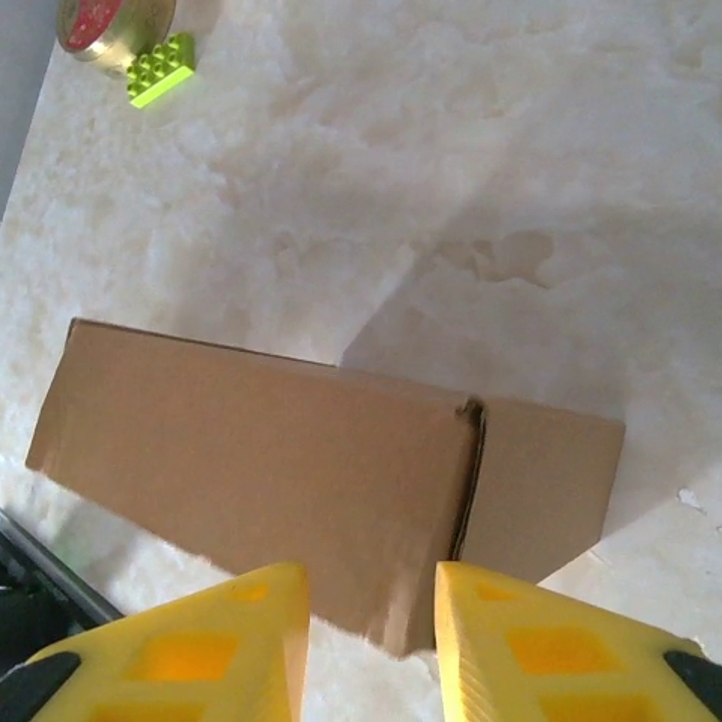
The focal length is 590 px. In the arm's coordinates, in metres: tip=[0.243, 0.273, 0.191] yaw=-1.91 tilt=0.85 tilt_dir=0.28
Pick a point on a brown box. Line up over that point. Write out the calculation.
Brown box: at (256, 459)
Where the gripper would land: (532, 549)
Gap right in the image: about -0.049 m
Gap up in the image: about 0.023 m
Image right, in the arm's axes = (cos(yaw), sin(yaw)) = (cos(-1.91), sin(-1.91)) = (-0.333, -0.943)
Image up, in the arm's axes = (-sin(yaw), cos(yaw)) = (0.943, -0.333)
Move = gap right * image right + gap up * image up = -0.049 * (-0.333, -0.943) + 0.023 * (0.943, -0.333) = (0.038, 0.039) m
New position = tip + move = (0.243, 0.273) + (0.038, 0.039) = (0.281, 0.312) m
Length of the move = sqrt(0.038^2 + 0.039^2) = 0.054 m
Already lined up (within 0.02 m)? 0.054 >= 0.02, so no
